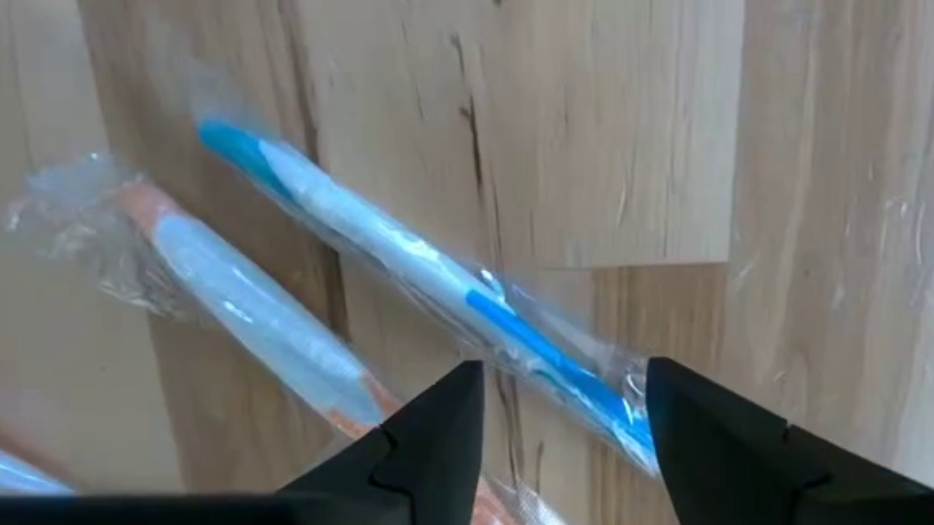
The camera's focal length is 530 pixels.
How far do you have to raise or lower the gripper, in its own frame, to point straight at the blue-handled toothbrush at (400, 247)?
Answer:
up: 0.9 inches
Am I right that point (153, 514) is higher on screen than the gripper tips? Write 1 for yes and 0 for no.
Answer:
0
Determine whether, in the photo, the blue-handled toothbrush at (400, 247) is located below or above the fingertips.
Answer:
above
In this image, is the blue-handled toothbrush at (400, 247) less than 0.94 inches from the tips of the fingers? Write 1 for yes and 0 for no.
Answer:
0
